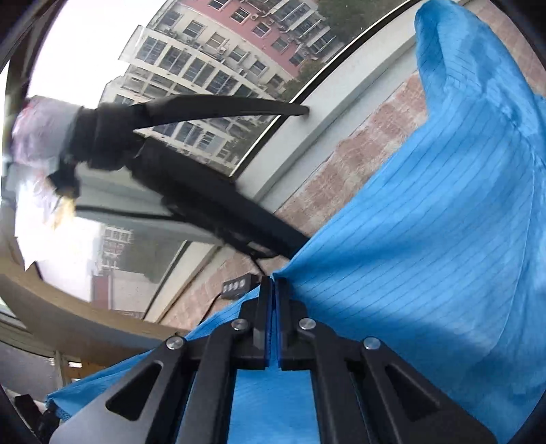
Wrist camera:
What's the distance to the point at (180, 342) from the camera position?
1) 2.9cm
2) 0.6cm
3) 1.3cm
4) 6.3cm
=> 4
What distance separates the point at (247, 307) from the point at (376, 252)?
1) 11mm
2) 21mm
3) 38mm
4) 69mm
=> 4
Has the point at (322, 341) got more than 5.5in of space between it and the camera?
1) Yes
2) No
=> 2
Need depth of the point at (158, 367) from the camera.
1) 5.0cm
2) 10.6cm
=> 1
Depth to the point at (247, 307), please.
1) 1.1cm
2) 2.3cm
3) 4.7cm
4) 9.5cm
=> 4
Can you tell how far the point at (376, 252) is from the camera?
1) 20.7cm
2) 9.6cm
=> 2
